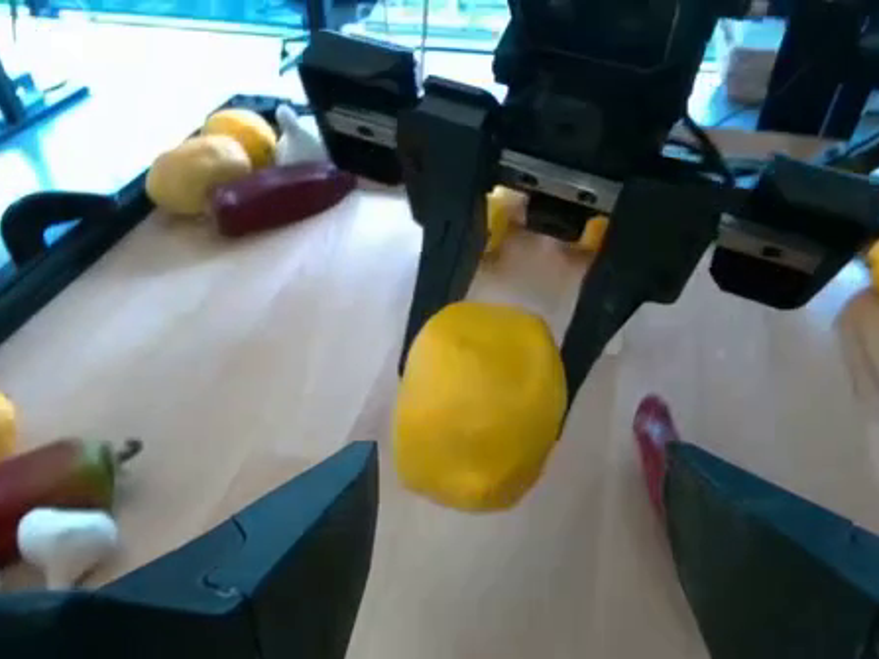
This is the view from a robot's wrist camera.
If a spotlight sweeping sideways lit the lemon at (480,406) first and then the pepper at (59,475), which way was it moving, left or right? left
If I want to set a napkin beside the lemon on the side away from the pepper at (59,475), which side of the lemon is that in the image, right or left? right
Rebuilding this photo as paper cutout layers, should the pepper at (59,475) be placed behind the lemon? yes
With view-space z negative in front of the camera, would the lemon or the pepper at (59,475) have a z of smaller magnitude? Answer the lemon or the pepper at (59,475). the lemon
